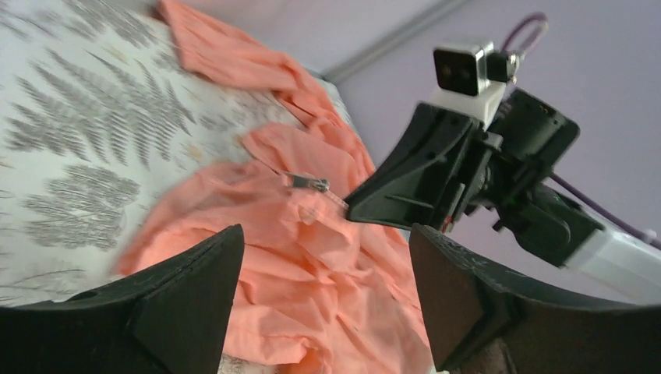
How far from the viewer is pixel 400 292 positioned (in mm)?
561

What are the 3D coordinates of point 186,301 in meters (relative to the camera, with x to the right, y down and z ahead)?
(-0.039, 0.030, 0.089)

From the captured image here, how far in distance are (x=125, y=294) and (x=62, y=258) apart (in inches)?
6.29

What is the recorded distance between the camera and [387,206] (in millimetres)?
261

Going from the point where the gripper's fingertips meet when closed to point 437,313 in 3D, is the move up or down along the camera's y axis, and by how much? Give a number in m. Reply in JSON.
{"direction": "down", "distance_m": 0.022}

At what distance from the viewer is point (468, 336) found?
8.7 centimetres

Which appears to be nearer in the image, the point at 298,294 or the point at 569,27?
the point at 298,294

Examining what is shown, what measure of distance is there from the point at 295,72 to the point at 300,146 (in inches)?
4.76

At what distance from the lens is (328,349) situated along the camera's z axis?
0.279 metres

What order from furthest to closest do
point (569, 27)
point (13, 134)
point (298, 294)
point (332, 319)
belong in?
point (569, 27) → point (332, 319) → point (298, 294) → point (13, 134)

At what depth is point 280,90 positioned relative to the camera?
19.78 inches

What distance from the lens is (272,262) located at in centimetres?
31.2

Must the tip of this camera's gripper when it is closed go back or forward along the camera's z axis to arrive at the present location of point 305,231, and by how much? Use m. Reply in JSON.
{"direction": "forward", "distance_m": 0.102}

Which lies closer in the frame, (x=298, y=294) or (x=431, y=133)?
(x=431, y=133)

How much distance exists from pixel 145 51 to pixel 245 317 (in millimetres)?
261

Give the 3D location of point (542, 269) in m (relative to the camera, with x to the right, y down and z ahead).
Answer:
(0.450, 0.169, 0.712)

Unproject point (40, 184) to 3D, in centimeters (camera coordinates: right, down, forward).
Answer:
(-17.2, -0.4, 19.5)

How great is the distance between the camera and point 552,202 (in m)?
0.316

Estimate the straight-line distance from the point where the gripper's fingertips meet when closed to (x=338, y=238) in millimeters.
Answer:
102

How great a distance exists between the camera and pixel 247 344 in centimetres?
24.7

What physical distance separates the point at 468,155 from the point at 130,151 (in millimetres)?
265

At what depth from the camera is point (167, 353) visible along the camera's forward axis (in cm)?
7.9

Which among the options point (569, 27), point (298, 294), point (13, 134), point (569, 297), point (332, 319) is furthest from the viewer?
point (569, 27)

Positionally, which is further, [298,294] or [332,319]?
[332,319]

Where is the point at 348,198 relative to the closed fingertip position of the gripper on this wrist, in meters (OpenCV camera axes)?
(0.014, -0.013, 0.099)

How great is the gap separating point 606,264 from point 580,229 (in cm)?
5.0

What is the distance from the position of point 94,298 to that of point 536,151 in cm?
33.3
